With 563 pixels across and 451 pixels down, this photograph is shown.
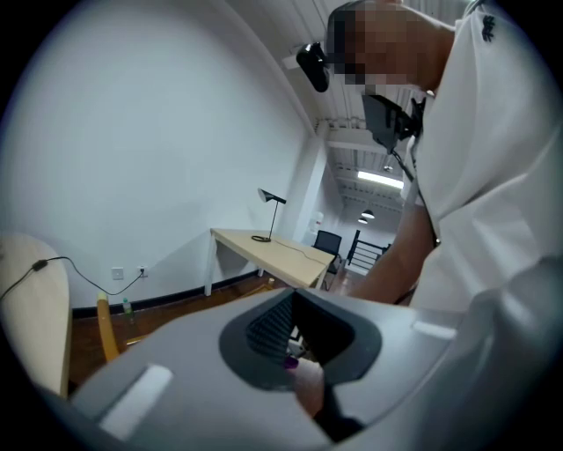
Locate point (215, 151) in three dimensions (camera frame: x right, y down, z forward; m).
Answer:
(-0.562, -0.591, 0.946)

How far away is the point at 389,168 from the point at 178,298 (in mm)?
3541

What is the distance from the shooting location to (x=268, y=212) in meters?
1.789

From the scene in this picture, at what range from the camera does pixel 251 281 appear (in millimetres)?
1749

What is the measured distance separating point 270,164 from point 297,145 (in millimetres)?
712

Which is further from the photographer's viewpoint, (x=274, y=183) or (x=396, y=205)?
(x=396, y=205)

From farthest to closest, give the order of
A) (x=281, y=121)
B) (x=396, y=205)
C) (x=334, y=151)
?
1. (x=396, y=205)
2. (x=334, y=151)
3. (x=281, y=121)

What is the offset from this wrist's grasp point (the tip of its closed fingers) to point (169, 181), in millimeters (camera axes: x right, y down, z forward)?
(-804, -343, 619)

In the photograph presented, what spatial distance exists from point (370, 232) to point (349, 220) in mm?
971

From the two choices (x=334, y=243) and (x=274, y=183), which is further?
(x=334, y=243)

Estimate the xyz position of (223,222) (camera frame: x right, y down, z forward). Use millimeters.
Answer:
(-589, -4, 1231)

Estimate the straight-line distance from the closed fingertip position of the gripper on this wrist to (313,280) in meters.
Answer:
0.696

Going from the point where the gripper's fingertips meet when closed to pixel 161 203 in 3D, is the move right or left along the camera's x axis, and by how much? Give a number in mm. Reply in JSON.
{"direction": "left", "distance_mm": 860}

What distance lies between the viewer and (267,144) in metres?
1.394

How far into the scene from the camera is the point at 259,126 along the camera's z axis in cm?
121.1

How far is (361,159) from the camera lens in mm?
3008

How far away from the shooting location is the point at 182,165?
0.771 m

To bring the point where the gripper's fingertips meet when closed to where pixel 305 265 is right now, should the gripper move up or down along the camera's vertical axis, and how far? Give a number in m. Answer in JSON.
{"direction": "down", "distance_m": 0.258}

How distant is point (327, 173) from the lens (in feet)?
11.631

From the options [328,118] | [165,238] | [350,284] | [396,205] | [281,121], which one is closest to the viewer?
[165,238]

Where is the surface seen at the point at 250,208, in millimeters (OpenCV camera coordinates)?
(-386, -165, 1477)

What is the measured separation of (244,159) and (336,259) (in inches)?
82.85

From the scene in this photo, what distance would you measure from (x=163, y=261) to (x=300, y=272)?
1.045m

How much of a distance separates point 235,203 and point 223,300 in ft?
3.398

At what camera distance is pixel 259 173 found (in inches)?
56.36

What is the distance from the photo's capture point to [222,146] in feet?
3.199

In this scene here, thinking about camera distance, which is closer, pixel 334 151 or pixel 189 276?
pixel 189 276
